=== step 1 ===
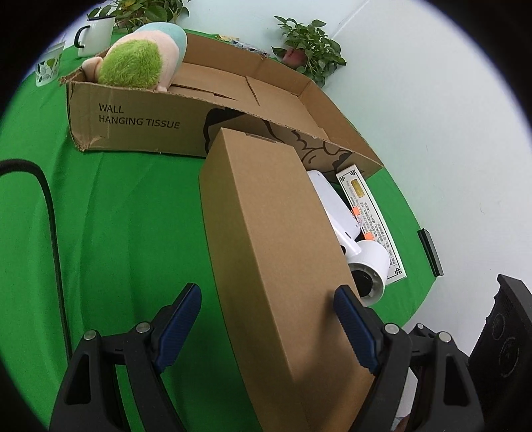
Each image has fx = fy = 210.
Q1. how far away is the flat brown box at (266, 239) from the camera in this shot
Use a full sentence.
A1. The flat brown box at (266, 239) has a depth from the camera of 4.9 inches.

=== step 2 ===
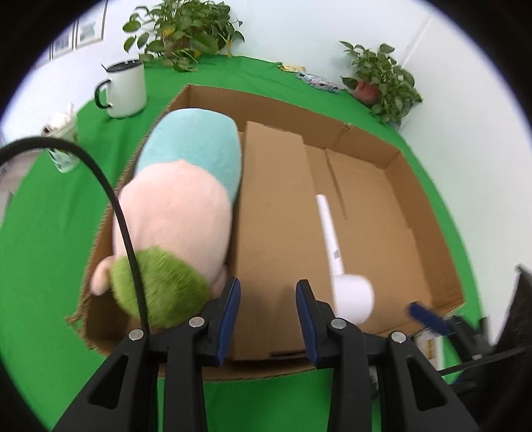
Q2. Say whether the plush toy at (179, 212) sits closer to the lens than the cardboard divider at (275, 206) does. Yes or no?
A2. yes

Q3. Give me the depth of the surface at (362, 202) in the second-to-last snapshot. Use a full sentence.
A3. The surface at (362, 202) in the second-to-last snapshot sits 10.5 inches from the camera.

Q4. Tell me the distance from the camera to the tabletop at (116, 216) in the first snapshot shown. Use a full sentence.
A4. The z-distance from the camera to the tabletop at (116, 216) in the first snapshot shown is 5.4 inches.

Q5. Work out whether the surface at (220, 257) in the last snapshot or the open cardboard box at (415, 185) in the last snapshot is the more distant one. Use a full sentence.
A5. Of the pair the surface at (220, 257) in the last snapshot and the open cardboard box at (415, 185) in the last snapshot, the one farther out is the open cardboard box at (415, 185) in the last snapshot.

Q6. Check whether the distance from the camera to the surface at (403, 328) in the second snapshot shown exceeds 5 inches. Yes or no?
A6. yes

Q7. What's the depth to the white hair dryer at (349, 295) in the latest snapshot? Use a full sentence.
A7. The camera sees the white hair dryer at (349, 295) in the latest snapshot at a depth of 6.8 inches.

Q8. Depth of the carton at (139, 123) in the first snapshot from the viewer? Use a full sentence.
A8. The distance from the camera to the carton at (139, 123) in the first snapshot is 5.6 inches.

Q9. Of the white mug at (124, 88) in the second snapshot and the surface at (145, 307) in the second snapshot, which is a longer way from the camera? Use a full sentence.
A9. Of the white mug at (124, 88) in the second snapshot and the surface at (145, 307) in the second snapshot, the one with the larger depth is the white mug at (124, 88) in the second snapshot.

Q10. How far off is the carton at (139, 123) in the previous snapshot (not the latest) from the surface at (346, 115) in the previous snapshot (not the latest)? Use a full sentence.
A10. The distance separating the surface at (346, 115) in the previous snapshot (not the latest) and the carton at (139, 123) in the previous snapshot (not the latest) is roughly 39.2 inches.

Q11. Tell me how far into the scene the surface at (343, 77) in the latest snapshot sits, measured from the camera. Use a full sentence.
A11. The camera depth at the surface at (343, 77) in the latest snapshot is 33.7 inches.

